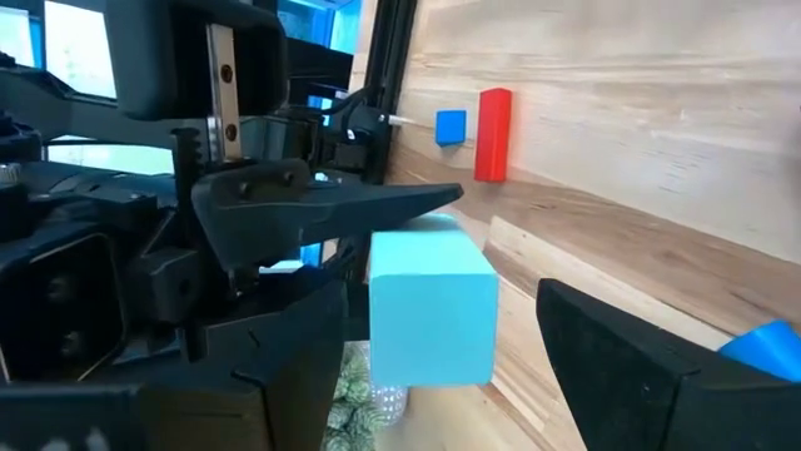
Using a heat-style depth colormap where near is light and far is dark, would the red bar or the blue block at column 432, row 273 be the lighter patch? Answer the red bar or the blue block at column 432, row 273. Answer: the blue block
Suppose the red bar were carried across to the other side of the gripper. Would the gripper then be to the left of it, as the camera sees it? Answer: no
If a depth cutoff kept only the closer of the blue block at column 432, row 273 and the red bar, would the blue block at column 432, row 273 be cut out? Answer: no
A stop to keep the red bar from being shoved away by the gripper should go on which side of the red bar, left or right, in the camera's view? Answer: right
